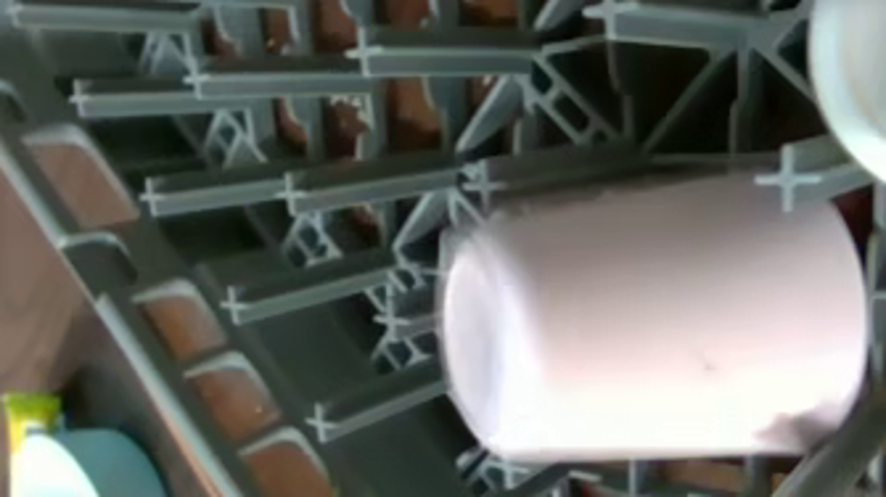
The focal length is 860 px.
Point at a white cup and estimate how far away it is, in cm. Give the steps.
Pixel: (651, 310)
Endpoints: (443, 325), (866, 312)
Size in pixels = sqrt((866 - 443)^2 + (325 - 312)^2) = 423 px
True size ≈ 10.0 cm
Depth = focal length * true size / size in pixels = 860 * 10.0 / 423 = 20.3 cm
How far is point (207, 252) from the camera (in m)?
0.370
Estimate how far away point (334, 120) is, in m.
0.366
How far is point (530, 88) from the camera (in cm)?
28.5
